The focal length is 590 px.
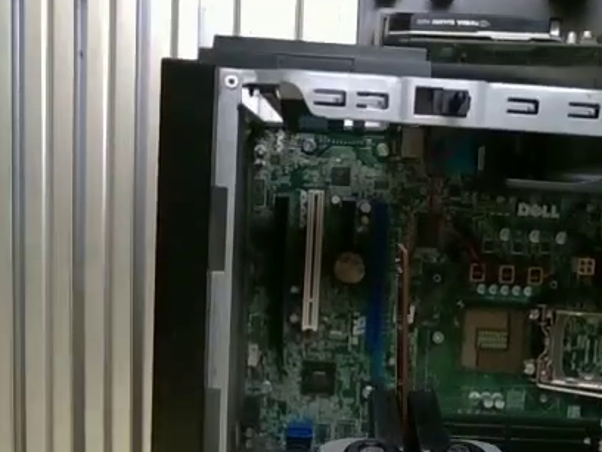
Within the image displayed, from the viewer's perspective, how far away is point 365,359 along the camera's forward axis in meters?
0.37

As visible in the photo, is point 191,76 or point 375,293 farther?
point 375,293

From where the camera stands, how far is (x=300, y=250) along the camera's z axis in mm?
362

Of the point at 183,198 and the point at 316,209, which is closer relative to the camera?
the point at 183,198

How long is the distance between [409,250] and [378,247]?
0.02 meters

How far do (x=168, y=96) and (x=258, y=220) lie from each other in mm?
161

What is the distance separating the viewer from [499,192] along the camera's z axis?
0.35m

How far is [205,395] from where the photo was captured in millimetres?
220

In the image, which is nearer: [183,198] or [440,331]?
[183,198]

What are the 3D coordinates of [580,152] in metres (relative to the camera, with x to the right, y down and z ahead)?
(0.113, -0.030, 0.227)

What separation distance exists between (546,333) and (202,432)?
0.759 ft

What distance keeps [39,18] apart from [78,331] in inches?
8.04

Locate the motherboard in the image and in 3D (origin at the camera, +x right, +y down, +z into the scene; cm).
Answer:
(332,375), at (2.0, 9.6, 36.9)

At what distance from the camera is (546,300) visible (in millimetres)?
354

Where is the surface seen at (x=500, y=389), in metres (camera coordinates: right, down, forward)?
(0.129, 0.105, 0.361)

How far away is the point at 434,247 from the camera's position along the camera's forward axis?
360mm

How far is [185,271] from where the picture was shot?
0.708ft

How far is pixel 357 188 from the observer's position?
36.3 centimetres
